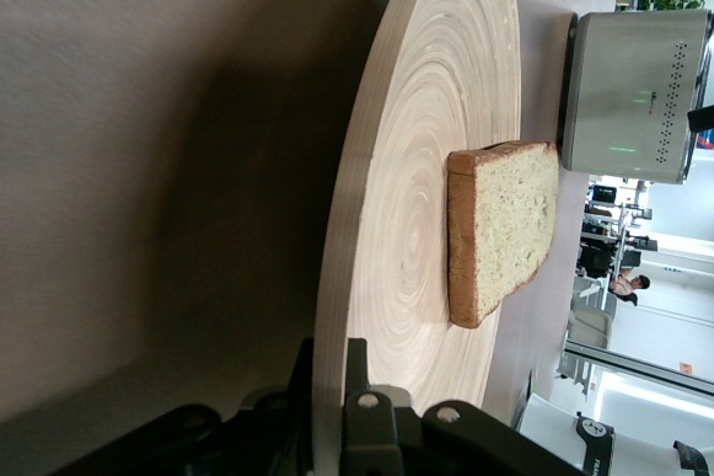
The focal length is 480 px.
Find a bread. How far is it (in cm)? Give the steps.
Location: (504, 183)
Endpoints: (503, 144), (503, 298)
Size in pixels = 298 − 144 = 154 px
True size ≈ 11.1 cm
Distance = focal length × true size / size in pixels = 480 × 11.1 / 154 = 34.6 cm
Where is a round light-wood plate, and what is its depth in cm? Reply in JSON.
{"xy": [439, 91], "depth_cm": 25.8}
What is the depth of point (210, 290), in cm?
15.8
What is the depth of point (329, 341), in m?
0.122
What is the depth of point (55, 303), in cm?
11.7
